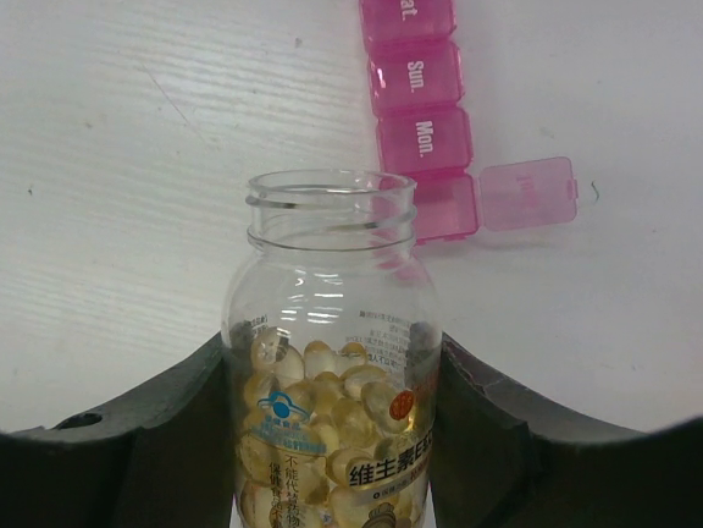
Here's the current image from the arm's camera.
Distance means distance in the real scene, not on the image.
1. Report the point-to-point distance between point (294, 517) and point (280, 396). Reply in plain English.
It comes to 2.8 cm.
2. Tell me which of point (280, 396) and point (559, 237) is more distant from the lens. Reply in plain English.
That would be point (559, 237).
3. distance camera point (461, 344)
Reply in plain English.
Depth: 23.2 cm.
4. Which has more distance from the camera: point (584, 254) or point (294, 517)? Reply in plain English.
Point (584, 254), it's more distant.
